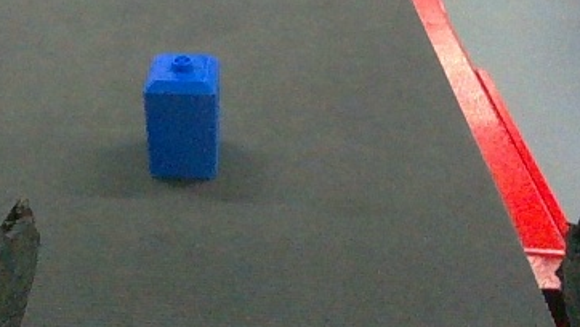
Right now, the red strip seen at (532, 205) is 38.3 cm from the gripper tips.
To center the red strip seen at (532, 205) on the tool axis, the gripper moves 18.5 cm to the right and 21.7 cm down.
